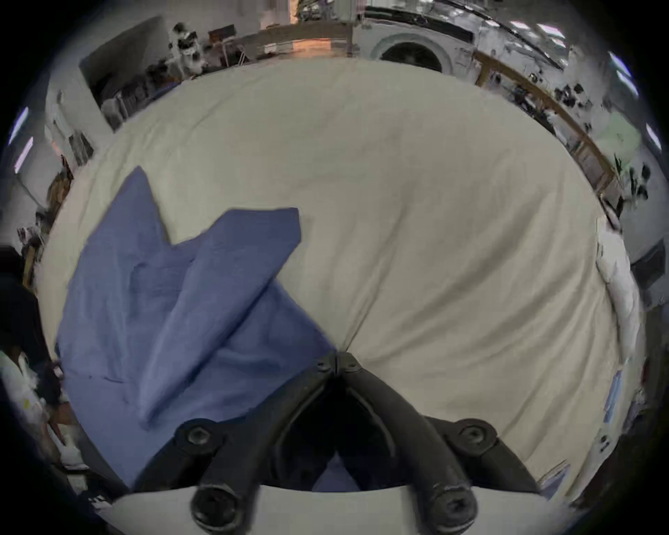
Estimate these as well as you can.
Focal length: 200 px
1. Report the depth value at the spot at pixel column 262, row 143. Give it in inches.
It's roughly 7 in from the lens.
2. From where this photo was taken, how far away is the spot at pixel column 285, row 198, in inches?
Close to 6 in.
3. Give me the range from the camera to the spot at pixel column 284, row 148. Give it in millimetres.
About 176 mm.
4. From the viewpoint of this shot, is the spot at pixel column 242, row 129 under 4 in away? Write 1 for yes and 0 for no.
0
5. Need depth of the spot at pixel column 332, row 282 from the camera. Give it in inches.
It's 5 in away.
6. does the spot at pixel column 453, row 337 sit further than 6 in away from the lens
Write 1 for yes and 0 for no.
0
